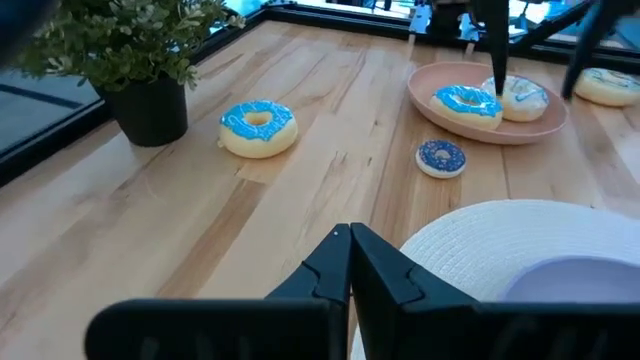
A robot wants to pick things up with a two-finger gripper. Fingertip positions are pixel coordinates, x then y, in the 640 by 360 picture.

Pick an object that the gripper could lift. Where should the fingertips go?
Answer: [[406, 153], [473, 174]]

